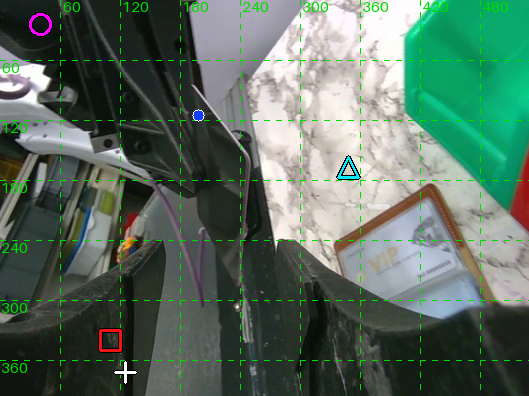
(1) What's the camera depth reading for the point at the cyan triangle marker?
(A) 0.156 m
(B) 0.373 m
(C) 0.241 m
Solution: B
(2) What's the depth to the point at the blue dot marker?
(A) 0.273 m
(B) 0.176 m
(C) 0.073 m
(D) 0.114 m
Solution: B
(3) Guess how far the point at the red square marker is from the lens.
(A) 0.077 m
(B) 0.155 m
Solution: A
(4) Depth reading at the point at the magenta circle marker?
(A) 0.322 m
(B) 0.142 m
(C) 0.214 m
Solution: C
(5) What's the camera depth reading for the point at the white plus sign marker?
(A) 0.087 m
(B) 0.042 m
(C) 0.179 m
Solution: A
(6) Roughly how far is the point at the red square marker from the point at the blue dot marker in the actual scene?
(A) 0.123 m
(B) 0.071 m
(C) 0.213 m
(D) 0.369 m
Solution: A
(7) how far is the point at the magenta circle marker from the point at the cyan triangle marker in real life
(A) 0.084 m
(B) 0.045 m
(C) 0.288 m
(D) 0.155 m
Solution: C
